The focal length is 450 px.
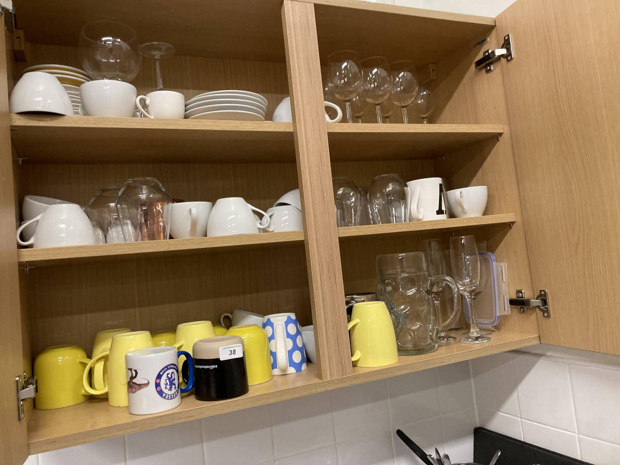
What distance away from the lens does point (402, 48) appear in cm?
134

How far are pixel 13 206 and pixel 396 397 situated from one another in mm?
1159

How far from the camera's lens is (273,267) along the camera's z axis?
127 cm

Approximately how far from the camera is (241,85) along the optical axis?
4.25 feet

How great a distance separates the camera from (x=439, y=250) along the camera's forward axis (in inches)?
49.5

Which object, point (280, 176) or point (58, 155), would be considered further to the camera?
point (280, 176)

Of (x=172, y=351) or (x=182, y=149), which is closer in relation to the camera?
(x=172, y=351)

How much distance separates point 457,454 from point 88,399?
115cm

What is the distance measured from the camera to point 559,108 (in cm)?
106

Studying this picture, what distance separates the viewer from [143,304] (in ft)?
3.71

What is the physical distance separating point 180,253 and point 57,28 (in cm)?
60

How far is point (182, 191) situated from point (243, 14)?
0.46 meters

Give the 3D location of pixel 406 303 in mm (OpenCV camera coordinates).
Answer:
(247, 182, 1160)

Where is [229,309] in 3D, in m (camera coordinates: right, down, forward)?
(-0.21, 0.21, 1.21)

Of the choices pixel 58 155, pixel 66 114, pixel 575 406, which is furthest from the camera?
pixel 575 406

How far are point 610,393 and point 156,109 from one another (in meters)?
1.27

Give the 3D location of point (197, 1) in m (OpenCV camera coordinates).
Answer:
(-0.25, -0.51, 0.99)

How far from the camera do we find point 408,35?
126 cm

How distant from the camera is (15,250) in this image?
0.75 meters

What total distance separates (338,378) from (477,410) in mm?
822

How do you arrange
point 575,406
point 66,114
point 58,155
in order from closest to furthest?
point 66,114 → point 58,155 → point 575,406

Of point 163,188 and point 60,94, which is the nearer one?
point 60,94

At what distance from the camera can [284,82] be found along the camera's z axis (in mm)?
1348
